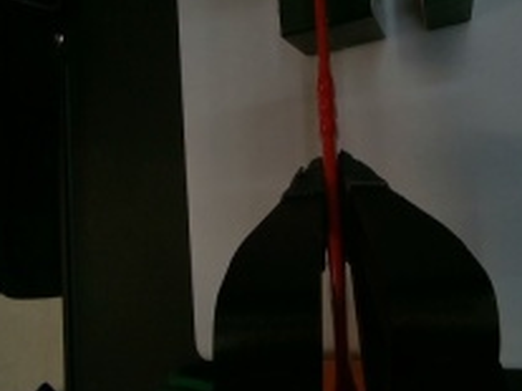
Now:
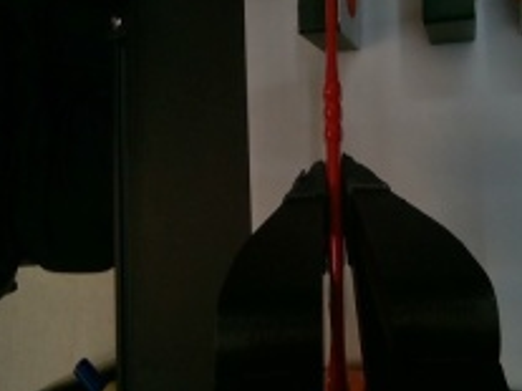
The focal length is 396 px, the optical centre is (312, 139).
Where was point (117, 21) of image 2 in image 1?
[59, 38]
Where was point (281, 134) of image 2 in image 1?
[217, 140]
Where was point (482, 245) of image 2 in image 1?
hidden
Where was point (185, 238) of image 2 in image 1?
[130, 248]
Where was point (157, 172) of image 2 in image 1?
[102, 185]
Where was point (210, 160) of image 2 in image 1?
[152, 170]
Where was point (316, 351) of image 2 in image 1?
on the gripper
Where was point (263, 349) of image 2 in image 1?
on the gripper
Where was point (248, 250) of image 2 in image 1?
on the gripper
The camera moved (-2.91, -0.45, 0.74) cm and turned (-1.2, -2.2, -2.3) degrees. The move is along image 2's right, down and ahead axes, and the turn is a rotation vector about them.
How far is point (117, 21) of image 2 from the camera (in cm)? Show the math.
Same point in image 1: (59, 38)
Lens distortion: small, but non-square pixels can throw off triangulation
Estimated depth ~ 27.8 cm
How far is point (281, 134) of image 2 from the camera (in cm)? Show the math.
Same point in image 1: (217, 140)
Lens distortion: small
Without the rotation = (217, 140) rotated by (1.2, 2.2, 2.3) degrees = (233, 128)
Disparity in x = 233 - 281 = -48 px
Pixels from centre = 233 - 312 = -79 px
Depth = (focal length * move right - pixels from centre * move ahead) / disparity = (396 * (-2.91) - (-79) * 0.74) / (-48) = (-1152.36 - (-58.46)) / (-48) = -1093.9 / (-48) = 22.8 cm
